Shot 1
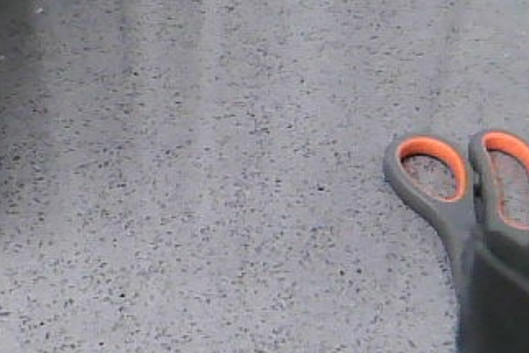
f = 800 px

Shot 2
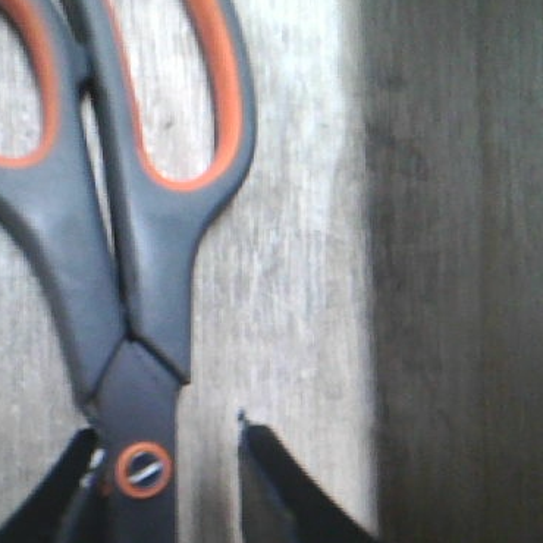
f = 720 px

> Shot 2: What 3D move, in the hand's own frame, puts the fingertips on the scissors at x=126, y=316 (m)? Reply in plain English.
Head 0.012 meters to the left, 0.015 meters up and 0.033 meters forward.
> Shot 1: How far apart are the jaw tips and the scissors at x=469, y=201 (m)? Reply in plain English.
The gap is 0.274 meters.
